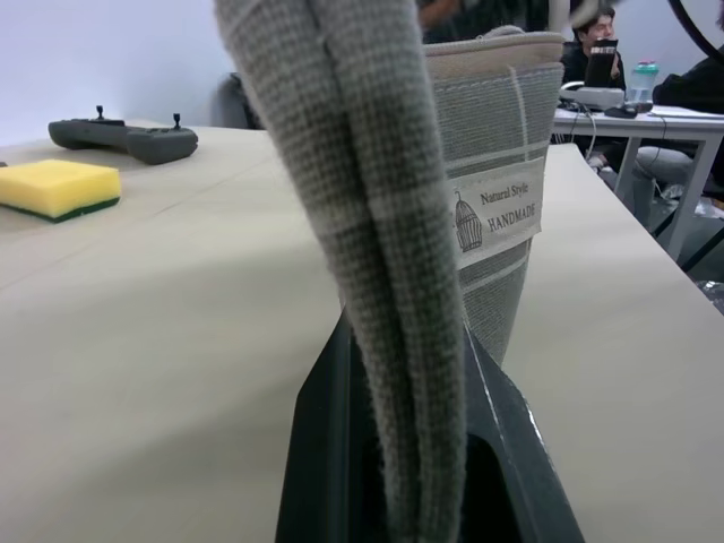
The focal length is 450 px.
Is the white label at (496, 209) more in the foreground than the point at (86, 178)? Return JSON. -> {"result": true}
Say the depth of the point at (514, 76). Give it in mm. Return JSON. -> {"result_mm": 121}
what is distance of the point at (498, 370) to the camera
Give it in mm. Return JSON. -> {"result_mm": 71}
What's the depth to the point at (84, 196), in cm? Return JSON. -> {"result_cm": 38.8}
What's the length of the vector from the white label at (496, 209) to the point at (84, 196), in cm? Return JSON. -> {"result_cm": 38.4}
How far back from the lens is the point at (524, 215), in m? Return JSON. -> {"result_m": 0.136}
